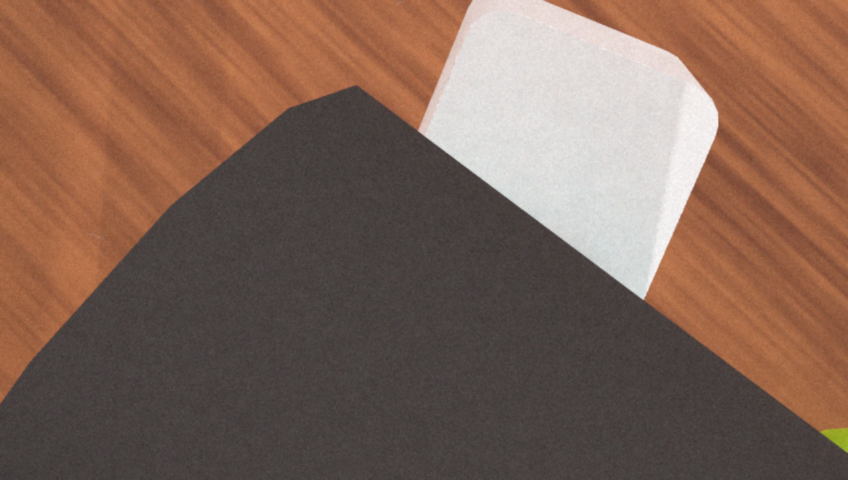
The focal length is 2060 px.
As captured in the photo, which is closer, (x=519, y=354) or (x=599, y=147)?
(x=519, y=354)

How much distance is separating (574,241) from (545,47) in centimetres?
3.5

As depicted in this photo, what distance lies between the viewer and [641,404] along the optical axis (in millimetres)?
214

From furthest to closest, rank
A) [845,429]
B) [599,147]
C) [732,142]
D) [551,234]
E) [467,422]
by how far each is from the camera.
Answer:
1. [732,142]
2. [845,429]
3. [599,147]
4. [551,234]
5. [467,422]

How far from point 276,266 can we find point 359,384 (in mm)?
15

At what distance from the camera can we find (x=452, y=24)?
2.410ft

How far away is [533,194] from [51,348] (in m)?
0.176

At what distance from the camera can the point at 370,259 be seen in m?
0.214

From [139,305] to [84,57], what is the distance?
525mm

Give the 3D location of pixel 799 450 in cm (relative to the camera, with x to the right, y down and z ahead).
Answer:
(4.1, 2.3, 22.5)

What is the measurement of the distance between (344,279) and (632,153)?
0.535ft

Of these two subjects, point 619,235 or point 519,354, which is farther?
point 619,235

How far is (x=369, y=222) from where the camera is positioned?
0.217 meters

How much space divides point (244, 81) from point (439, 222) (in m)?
0.506

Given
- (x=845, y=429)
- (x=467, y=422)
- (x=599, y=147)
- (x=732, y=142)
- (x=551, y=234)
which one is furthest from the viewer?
(x=732, y=142)

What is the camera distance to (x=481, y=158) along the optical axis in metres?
0.367

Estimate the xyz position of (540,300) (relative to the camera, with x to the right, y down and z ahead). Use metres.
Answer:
(0.012, 0.006, 0.219)

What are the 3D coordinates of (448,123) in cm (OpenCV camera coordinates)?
(0.4, -2.1, 36.6)

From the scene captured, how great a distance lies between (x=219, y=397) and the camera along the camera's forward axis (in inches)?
7.98

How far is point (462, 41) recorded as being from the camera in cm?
36.7

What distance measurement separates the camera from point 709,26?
2.438 ft

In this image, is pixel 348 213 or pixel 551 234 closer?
pixel 348 213

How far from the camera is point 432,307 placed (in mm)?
213
